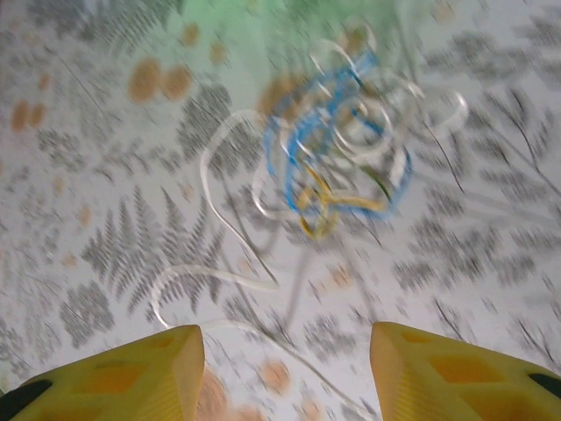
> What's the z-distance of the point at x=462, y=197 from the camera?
160 mm
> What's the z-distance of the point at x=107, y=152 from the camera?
301 mm
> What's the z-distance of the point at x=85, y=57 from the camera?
341 mm
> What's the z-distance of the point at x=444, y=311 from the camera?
157 mm
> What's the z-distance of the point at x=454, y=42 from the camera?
170 mm
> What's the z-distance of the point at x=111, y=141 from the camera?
299 mm
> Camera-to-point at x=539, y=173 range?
146 mm
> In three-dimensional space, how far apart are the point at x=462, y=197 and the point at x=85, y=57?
367 mm
